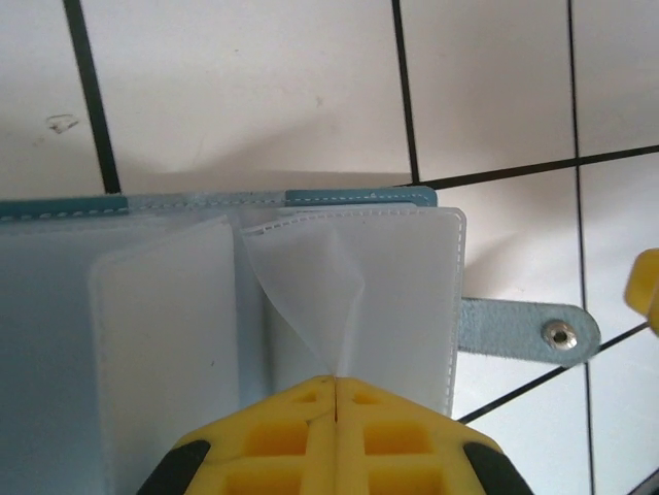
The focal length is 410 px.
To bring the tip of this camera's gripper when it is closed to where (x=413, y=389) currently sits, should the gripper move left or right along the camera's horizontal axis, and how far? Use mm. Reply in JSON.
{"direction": "right", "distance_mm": 27}

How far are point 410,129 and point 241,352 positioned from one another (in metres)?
0.097

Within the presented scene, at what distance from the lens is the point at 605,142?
205 millimetres

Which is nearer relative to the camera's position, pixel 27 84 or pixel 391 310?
pixel 27 84

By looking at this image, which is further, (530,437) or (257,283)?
(530,437)

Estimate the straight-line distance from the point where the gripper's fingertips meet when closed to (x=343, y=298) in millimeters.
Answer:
36

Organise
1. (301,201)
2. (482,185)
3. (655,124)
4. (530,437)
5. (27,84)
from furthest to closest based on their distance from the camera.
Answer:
(655,124)
(530,437)
(482,185)
(301,201)
(27,84)

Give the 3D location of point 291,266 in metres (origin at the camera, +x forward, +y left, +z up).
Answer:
(0.119, 0.010, -0.005)

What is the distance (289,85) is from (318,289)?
64mm

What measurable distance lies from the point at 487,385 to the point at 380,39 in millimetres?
146

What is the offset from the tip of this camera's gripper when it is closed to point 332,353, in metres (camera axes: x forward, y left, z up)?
(0.029, 0.000, 0.003)

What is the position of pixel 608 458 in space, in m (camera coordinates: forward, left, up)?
(0.228, -0.158, -0.117)

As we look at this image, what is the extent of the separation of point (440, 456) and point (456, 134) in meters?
0.129

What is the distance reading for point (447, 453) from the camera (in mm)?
60

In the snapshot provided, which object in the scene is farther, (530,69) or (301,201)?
(530,69)

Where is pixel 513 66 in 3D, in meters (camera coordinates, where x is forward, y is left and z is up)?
(0.170, -0.078, 0.077)

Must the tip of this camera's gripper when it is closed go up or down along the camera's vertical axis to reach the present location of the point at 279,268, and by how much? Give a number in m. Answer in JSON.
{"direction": "up", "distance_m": 0.029}

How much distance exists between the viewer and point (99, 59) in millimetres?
102

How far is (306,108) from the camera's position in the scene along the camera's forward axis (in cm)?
12.9

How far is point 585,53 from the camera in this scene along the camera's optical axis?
192 mm

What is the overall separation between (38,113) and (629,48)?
0.262 meters

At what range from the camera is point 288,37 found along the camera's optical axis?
0.410ft

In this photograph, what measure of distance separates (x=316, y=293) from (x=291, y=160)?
0.042m

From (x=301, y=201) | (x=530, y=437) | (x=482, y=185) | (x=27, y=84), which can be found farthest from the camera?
(x=530, y=437)

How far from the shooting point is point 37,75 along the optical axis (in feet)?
0.318

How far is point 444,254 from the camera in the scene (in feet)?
0.421

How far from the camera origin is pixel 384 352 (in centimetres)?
12.9
